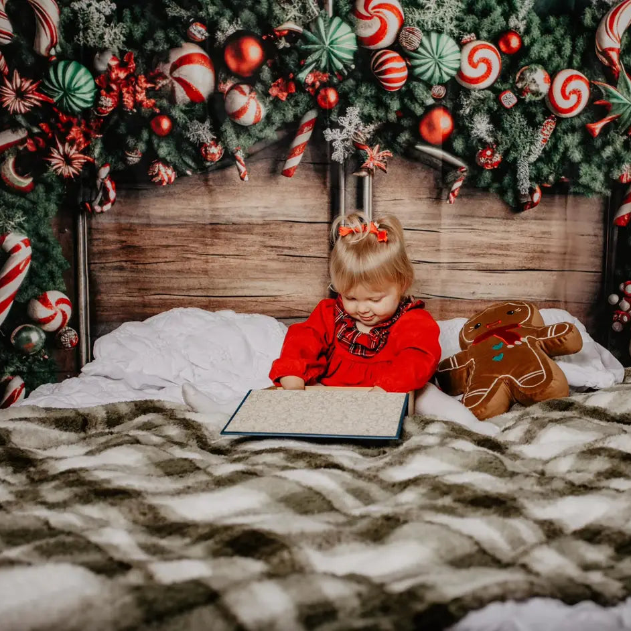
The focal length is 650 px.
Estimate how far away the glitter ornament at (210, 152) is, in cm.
244.5
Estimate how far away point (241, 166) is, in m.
2.479
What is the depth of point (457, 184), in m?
2.492
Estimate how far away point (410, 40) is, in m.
2.369
